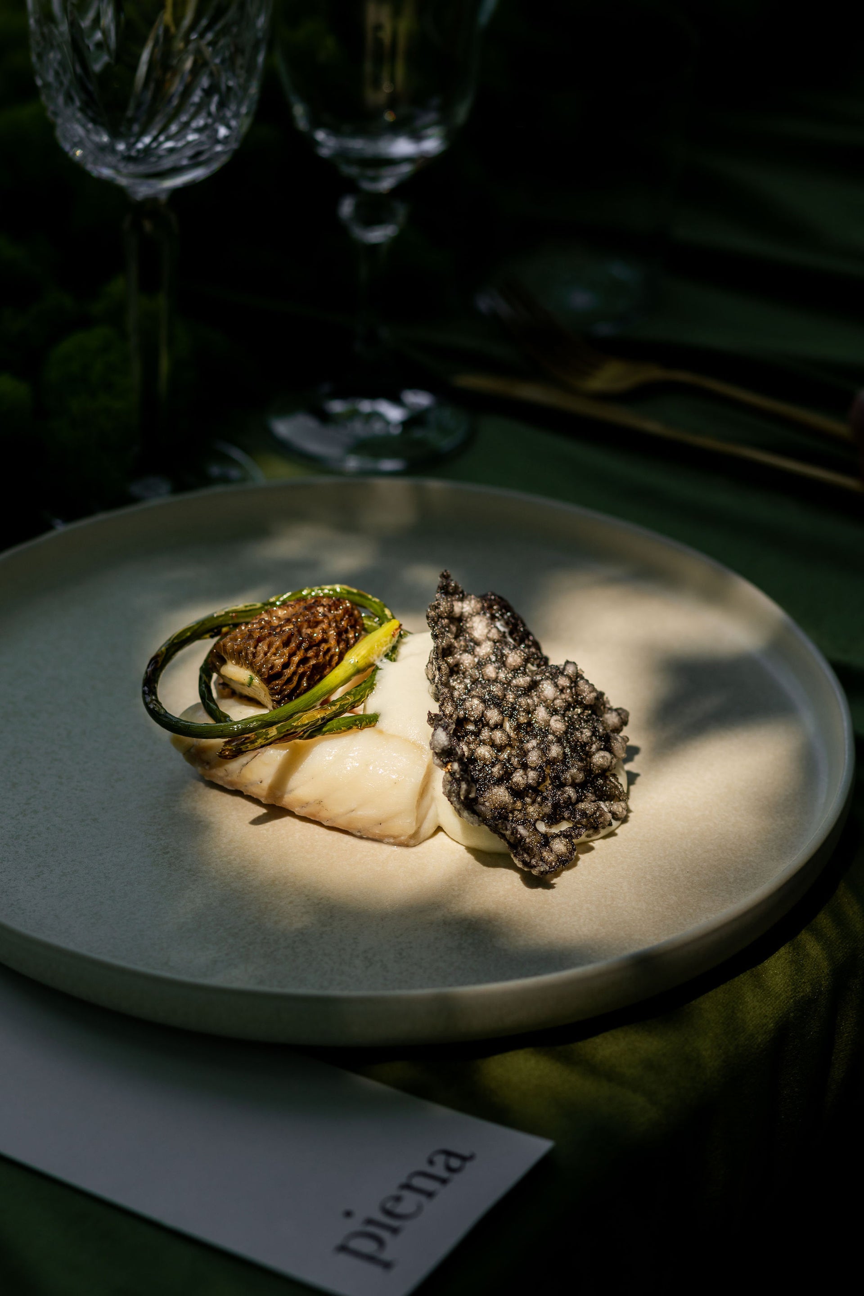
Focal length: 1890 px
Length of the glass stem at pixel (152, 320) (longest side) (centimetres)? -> 9.2 cm
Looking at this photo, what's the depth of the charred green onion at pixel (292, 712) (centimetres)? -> 47.8 cm
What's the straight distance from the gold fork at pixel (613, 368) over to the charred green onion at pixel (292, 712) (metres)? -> 0.348 m
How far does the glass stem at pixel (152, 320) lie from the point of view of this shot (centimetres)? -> 64.9 cm
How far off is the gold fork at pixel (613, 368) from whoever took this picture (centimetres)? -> 78.1 cm
